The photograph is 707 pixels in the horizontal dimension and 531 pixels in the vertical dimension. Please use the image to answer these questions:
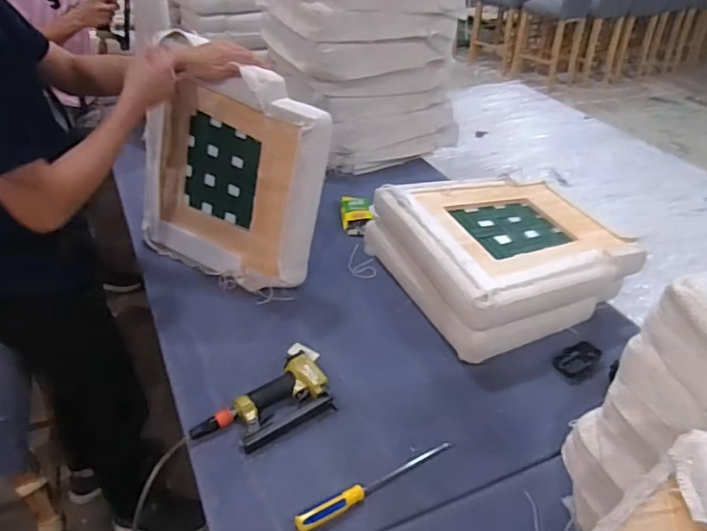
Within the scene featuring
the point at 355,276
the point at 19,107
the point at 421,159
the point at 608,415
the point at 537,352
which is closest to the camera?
the point at 608,415

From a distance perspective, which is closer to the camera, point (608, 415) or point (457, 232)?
point (608, 415)

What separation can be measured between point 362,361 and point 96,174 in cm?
63.8

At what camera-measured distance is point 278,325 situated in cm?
125.6

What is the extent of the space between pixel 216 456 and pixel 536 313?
2.271 ft

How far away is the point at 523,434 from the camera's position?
105.1 cm

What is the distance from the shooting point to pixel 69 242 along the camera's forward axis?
1.130 metres

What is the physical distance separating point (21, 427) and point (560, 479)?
3.566 ft

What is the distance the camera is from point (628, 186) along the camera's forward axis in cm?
225.2

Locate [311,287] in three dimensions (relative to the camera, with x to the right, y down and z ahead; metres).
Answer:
(-0.103, 0.054, 1.362)

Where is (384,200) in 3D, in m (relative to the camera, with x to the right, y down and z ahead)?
(0.078, -0.166, 1.403)

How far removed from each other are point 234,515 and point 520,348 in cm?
68.2

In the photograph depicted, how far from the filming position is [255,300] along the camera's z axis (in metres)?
1.317

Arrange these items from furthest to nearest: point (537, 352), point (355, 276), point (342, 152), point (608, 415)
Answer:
point (342, 152) → point (355, 276) → point (537, 352) → point (608, 415)

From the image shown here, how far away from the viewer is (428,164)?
2.097 metres

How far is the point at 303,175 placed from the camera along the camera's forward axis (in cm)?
115.9

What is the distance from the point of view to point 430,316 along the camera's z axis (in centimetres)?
125.2

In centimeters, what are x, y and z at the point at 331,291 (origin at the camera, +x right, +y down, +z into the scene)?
(-5.4, 6.5, 135.2)

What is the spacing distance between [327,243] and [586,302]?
680 mm

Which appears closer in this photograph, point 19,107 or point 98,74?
point 19,107

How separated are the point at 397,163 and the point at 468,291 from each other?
1.014m

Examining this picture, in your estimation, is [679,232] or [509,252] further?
[679,232]

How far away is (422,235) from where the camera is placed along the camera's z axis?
125.1 cm
